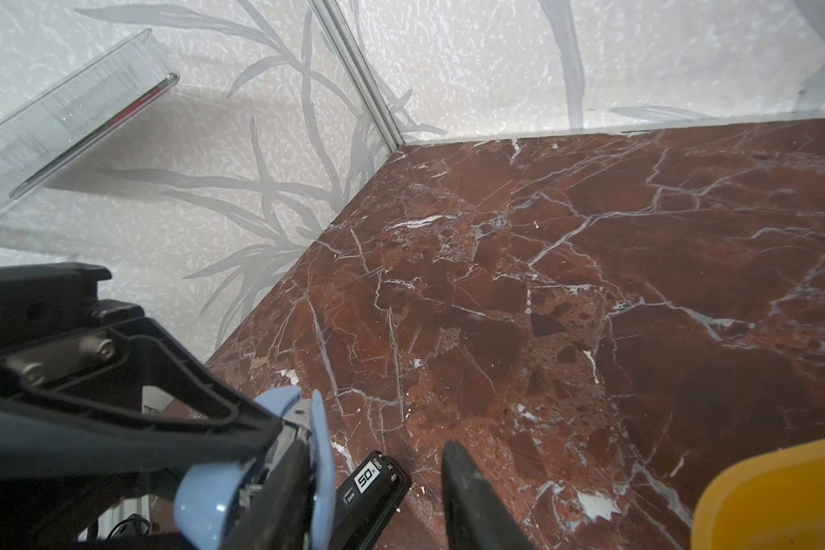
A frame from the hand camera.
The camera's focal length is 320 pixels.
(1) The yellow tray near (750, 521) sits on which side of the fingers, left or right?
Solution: right
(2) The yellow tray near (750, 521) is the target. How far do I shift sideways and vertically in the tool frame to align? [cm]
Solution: right: 17.0, down: 6.9
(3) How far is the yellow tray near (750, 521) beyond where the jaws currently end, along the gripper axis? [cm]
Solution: 1.7
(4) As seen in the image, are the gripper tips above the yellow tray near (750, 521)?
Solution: yes
